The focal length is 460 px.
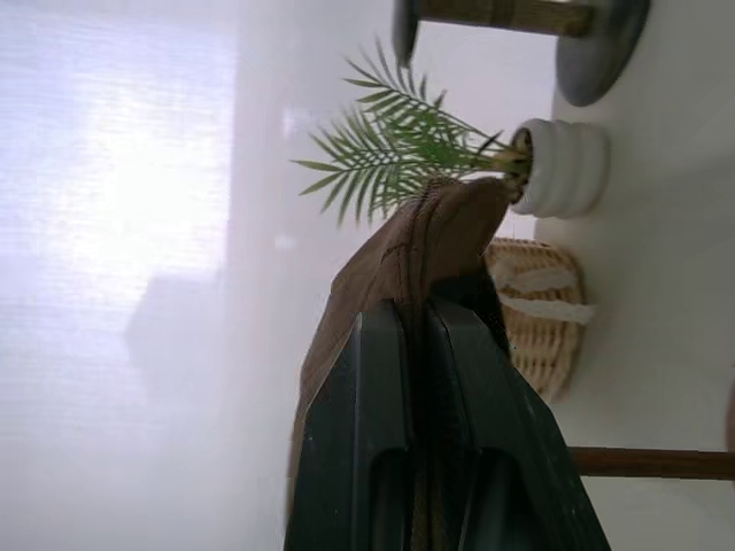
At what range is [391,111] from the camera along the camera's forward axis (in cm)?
40.9

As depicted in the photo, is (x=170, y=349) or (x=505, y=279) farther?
(x=170, y=349)

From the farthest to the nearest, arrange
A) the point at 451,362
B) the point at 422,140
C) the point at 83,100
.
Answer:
the point at 83,100 → the point at 422,140 → the point at 451,362

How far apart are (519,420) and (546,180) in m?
0.419

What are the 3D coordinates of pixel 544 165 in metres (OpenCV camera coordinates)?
(0.169, -0.107, 0.430)

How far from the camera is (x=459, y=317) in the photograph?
0.263ft

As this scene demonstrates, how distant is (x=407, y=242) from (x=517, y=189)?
40.3 cm

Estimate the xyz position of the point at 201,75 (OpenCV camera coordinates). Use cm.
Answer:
(-21.7, -26.7, 59.0)

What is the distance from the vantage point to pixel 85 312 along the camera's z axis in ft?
2.082

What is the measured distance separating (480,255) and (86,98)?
66.6cm

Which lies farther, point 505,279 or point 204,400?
point 204,400

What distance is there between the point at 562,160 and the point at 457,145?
10.3cm

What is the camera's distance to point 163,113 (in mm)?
595

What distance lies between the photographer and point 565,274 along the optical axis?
0.473 m

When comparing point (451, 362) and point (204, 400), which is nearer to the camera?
point (451, 362)

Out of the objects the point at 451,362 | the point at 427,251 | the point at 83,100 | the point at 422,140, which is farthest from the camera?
the point at 83,100

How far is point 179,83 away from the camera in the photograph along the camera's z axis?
0.591 m

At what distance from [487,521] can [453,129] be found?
393 mm

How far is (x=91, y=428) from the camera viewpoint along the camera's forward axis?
26.07 inches

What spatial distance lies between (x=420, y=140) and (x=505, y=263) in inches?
6.02

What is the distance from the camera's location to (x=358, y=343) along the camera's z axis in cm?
7.3

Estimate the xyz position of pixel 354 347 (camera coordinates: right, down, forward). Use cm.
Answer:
(-0.2, 1.1, 7.3)

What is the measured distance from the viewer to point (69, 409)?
0.657m
